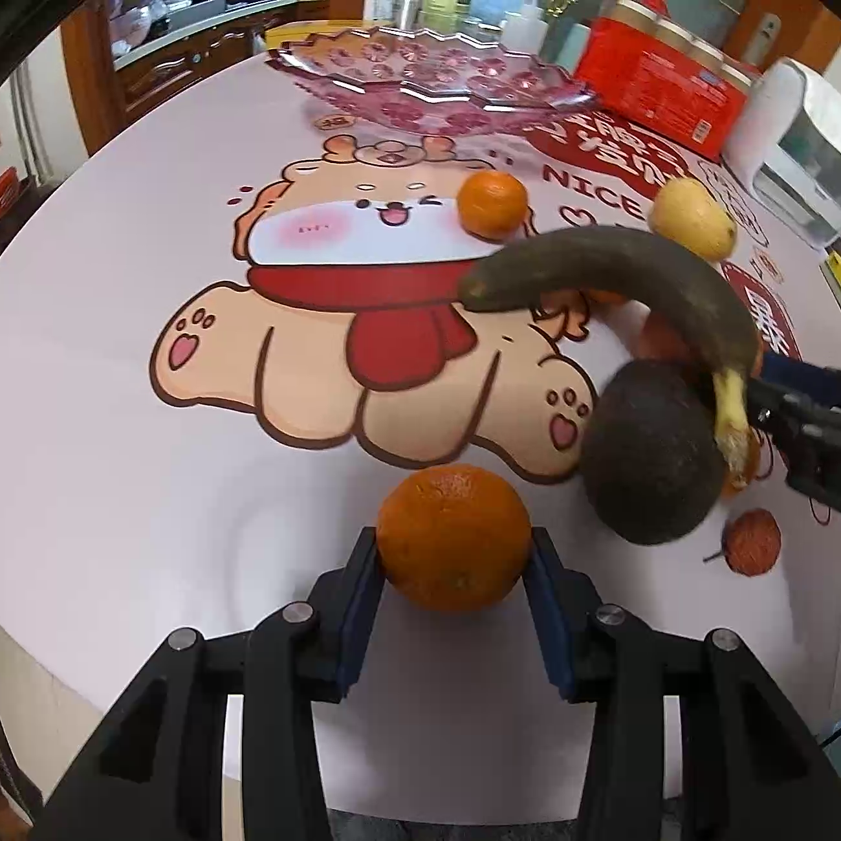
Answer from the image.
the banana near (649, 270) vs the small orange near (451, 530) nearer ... the small orange
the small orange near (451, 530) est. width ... 0.041 m
